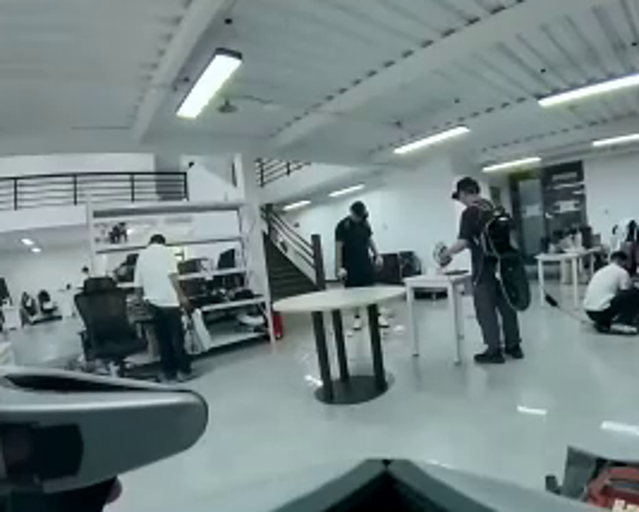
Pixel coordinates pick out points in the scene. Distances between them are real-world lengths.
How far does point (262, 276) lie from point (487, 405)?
11.839ft

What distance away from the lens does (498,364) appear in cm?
262.7

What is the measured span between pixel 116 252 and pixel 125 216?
1.410 ft

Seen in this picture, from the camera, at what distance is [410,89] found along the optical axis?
390.6 centimetres

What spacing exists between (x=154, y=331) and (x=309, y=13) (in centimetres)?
325.8

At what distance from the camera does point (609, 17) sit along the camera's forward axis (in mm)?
2222

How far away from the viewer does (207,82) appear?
2.74 metres

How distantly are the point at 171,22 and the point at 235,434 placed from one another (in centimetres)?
289.8

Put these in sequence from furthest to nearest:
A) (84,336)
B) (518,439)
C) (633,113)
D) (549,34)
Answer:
(633,113), (84,336), (549,34), (518,439)

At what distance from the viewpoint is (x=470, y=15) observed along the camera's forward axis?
8.196 ft

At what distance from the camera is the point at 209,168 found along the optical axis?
5.67 metres

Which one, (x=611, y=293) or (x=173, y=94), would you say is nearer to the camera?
(x=611, y=293)

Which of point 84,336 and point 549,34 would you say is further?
point 84,336

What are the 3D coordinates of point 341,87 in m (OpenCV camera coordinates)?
(0.190, -1.841, 3.802)

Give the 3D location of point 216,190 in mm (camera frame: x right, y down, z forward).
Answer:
(-1594, -1013, 5629)

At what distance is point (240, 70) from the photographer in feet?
10.82

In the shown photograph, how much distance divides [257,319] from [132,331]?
5.005ft

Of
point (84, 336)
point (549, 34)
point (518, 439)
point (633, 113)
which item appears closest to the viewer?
point (518, 439)

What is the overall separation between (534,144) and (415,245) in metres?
2.31

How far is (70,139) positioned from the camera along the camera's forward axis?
3870 millimetres

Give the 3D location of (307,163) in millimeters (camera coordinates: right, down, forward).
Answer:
(-196, -1370, 5398)

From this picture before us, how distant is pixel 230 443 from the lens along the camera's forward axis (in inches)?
79.82

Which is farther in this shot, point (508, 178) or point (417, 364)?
point (508, 178)
